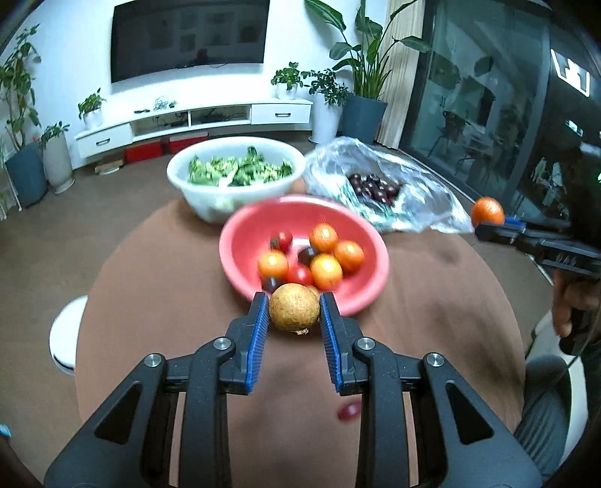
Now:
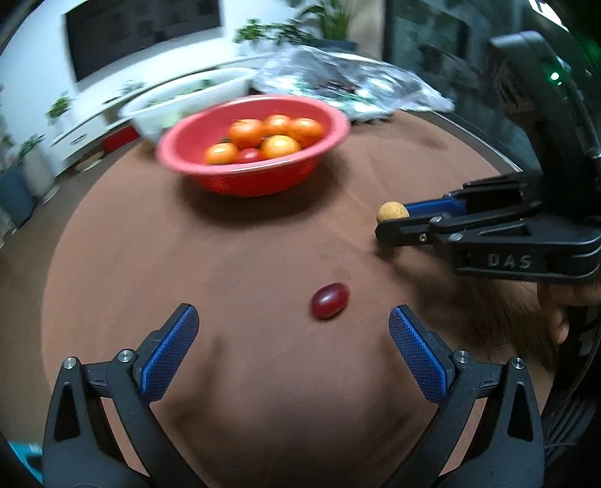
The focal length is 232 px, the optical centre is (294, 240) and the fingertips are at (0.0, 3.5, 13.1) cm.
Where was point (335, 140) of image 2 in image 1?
[381, 284]
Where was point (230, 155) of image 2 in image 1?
[283, 269]
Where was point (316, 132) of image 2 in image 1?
[359, 261]
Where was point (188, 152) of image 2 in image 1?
[239, 252]
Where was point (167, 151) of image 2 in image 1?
[222, 250]
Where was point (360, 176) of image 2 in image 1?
[383, 298]
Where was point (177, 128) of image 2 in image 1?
[231, 223]
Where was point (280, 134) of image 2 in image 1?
[327, 253]
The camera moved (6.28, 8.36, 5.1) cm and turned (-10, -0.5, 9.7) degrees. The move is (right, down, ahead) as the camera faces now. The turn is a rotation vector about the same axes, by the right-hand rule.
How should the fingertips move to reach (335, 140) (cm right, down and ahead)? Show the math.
Same point in image 1: (381, 284)
Lens distortion: too large to triangulate
Depth by eye ≈ 19.5 cm
Right of the camera ≈ 3.8 cm
Down from the camera ≈ -9.2 cm
Offset = (right, down, depth) − fingertips = (3.8, -9.2, 19.5) − (0.0, 3.5, 13.1) = (3.8, -12.7, 6.4) cm
If I closed now, would that point be between the fingertips? no
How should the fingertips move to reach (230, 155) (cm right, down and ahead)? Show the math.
Same point in image 1: (283, 269)
Lens distortion: too large to triangulate
Depth by eye ≈ 24.5 cm
Right of the camera ≈ -7.3 cm
Down from the camera ≈ -9.8 cm
Offset = (right, down, depth) − fingertips = (-7.3, -9.8, 24.5) − (0.0, 3.5, 13.1) = (-7.3, -13.3, 11.4) cm
If I closed now, would that point be between the fingertips? no
